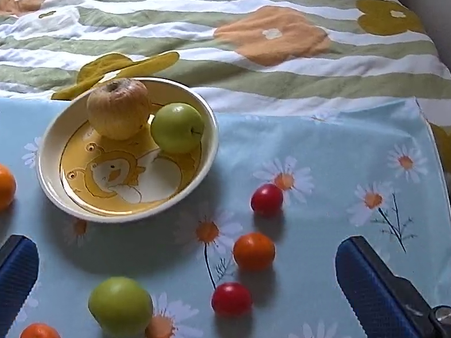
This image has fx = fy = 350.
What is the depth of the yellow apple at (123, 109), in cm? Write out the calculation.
True size ≈ 7.0 cm
Opposite edges: (87, 114), (151, 106)
Size in pixels = √((151 - 87)² + (114 - 106)²) = 64 px
Distance from the camera = focal length · true size / size in pixels = 350 · 7.0 / 64 = 38.3 cm
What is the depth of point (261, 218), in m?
0.331
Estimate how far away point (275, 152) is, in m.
0.383
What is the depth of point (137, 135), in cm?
40.9
